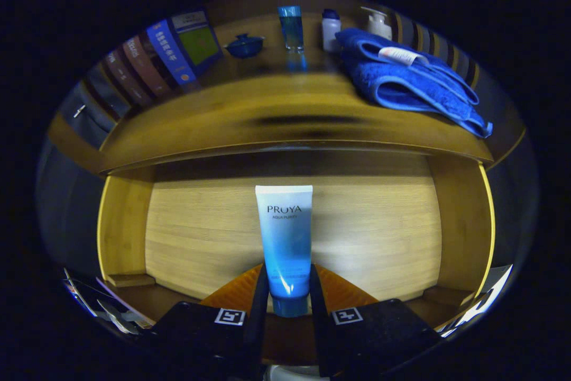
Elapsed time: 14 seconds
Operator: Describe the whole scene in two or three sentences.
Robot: A gripper with two jaws is positioned at a white-to-blue PROYA tube standing in a wooden shelf compartment. On the surface above are books, a small blue pot, some bottles and a folded towel. The wide-angle view is rounded, with dark edges.
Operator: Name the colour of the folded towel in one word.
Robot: Blue
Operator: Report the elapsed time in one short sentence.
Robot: The elapsed time is 14 seconds.
Operator: Can you estimate how wide the white-to-blue cosmetic tube at 285,238 actually is, in cm?
Robot: Around 3.3 cm, I'd say.
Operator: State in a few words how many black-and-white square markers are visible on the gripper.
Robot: Two markers
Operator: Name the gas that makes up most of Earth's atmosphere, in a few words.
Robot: Nitrogen gas
